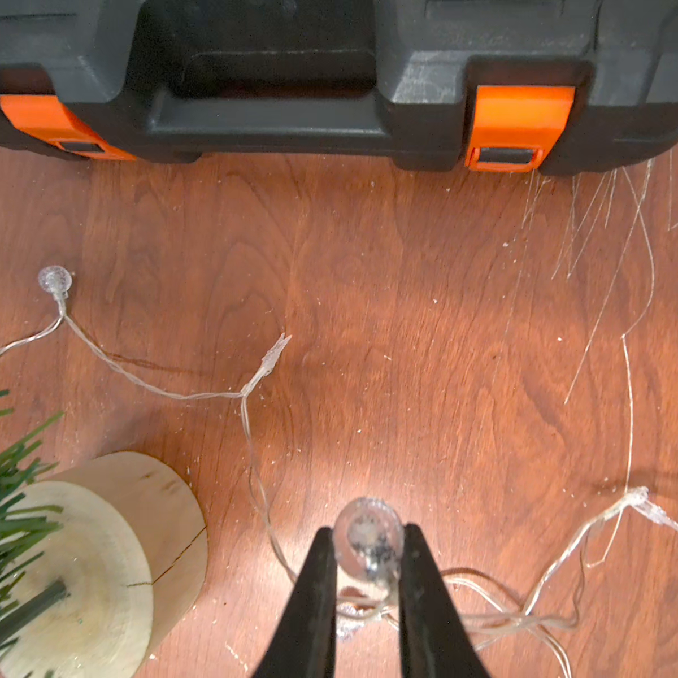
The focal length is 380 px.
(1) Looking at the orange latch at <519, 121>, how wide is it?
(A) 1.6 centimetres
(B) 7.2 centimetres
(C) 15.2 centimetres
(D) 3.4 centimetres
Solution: (D)
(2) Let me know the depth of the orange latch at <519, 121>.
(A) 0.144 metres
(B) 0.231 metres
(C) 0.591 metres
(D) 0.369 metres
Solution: (A)
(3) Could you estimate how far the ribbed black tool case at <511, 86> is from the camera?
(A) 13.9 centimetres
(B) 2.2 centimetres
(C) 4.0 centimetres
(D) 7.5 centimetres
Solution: (A)
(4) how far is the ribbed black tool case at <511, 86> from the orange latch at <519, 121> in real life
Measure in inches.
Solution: 0.5 inches
